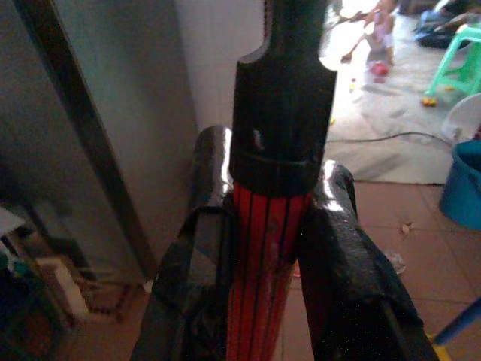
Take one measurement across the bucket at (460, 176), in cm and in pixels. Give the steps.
True size ≈ 29.0 cm
Endpoints: (460, 144), (460, 223)
Size in pixels = 223 - 144 = 79 px
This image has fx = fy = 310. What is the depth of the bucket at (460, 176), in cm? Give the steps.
Depth = focal length · true size / size in pixels = 310 · 29.0 / 79 = 113.8 cm
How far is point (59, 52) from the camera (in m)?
0.472
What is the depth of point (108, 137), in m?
0.584
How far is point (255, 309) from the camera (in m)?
0.097
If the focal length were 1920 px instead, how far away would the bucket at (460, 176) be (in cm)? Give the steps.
Depth = focal length · true size / size in pixels = 1920 · 29.0 / 79 = 704.8 cm
